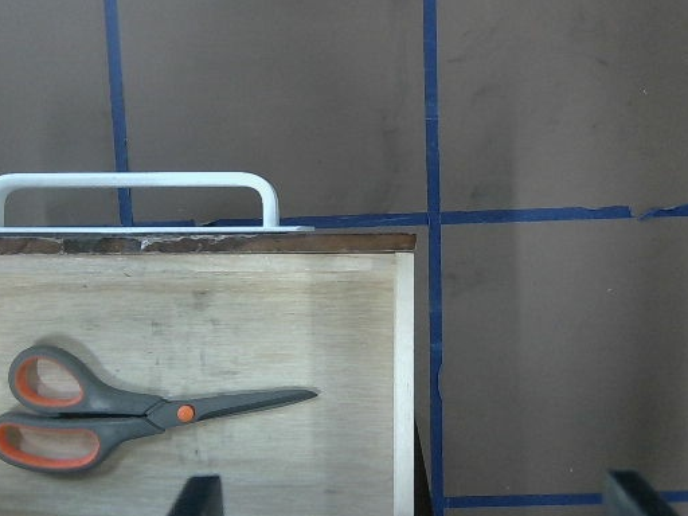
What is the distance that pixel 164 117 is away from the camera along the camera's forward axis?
492 mm

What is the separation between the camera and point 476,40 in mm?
470

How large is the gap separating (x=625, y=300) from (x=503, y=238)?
11.1 cm

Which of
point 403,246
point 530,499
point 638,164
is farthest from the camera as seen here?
point 530,499

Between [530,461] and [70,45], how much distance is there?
49.8 cm

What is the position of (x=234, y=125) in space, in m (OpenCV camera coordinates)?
(-0.086, -0.104, 0.490)

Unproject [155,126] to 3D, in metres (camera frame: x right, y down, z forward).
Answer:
(-0.148, -0.103, 0.493)

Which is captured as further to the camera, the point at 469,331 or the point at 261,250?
the point at 469,331

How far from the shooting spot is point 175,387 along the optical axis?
1.294 feet

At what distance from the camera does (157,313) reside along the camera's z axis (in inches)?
15.48

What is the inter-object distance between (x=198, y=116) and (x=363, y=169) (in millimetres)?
136

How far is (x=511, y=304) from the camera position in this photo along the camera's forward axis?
0.50m

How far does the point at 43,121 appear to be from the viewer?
49.7 cm

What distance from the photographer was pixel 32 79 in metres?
0.49

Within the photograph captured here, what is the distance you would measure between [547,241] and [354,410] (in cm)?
21.4

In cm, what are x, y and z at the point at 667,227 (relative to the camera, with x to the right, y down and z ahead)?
(25.6, -2.4, 48.2)

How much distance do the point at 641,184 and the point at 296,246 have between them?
0.31 meters

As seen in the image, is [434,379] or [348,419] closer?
[348,419]

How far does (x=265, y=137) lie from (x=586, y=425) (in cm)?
35.1

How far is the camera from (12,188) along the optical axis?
0.36 meters

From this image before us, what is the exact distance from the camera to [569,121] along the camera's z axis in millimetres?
475

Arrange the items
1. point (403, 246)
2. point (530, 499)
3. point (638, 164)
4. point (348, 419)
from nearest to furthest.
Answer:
point (403, 246)
point (348, 419)
point (638, 164)
point (530, 499)

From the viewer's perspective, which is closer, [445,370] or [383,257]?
[383,257]
